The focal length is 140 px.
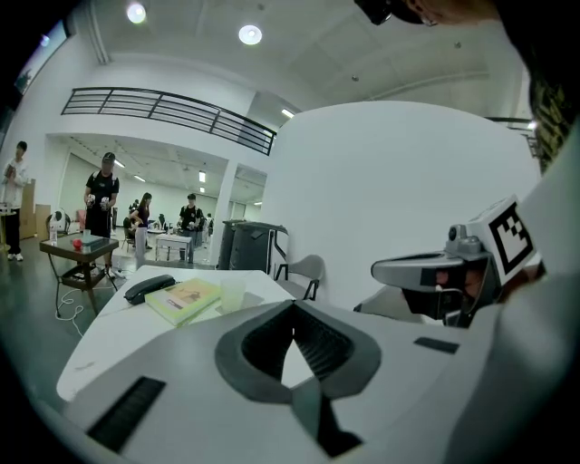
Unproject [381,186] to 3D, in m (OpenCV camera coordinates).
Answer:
(0.860, -0.442, 1.110)

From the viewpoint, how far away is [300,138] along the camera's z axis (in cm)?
228.1

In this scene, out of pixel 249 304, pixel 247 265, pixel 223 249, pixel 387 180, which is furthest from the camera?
pixel 223 249

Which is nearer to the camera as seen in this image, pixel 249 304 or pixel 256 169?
pixel 249 304

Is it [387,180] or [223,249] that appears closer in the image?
[387,180]

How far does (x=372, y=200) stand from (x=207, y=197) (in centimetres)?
619.2

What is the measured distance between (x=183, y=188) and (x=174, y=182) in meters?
0.583

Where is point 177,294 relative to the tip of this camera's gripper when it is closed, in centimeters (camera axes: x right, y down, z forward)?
(-38.2, 14.8, 24.3)

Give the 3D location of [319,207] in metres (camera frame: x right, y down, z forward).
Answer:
(0.370, -0.334, 1.707)

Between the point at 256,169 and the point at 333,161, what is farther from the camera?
the point at 256,169

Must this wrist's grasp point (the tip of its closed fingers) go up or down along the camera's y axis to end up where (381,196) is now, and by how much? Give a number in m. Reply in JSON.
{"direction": "up", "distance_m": 0.396}

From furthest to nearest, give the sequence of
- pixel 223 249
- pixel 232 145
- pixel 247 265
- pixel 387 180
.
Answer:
pixel 232 145 > pixel 223 249 > pixel 247 265 > pixel 387 180

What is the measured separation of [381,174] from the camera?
111.9 centimetres

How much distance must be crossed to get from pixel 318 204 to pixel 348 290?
1.079 m

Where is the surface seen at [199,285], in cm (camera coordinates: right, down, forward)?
(-35.5, 20.4, 46.1)

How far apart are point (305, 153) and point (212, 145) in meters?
2.039

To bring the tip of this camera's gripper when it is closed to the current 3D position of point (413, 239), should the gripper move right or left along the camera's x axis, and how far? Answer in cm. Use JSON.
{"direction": "right", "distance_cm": 95.7}

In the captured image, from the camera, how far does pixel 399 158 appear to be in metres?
0.979

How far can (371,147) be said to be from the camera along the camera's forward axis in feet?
3.963

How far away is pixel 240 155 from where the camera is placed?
2.779 m

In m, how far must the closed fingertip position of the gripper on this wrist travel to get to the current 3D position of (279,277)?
1.644

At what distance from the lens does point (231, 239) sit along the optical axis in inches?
83.92

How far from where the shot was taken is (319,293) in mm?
1504

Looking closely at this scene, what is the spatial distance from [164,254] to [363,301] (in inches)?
139.96

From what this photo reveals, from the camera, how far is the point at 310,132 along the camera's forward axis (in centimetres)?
207.0

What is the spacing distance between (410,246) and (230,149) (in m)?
3.506

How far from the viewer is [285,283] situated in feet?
5.037
